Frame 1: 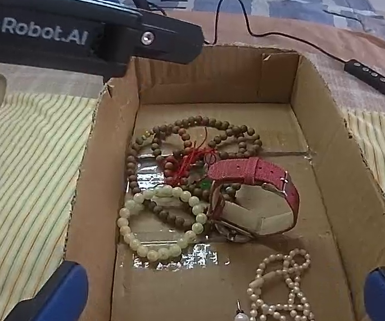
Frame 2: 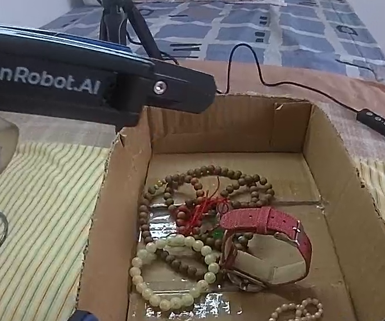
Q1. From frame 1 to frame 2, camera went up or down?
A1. Up.

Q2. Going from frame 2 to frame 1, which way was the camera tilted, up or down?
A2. Down.

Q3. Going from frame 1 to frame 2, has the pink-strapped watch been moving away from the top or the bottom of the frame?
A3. The top.

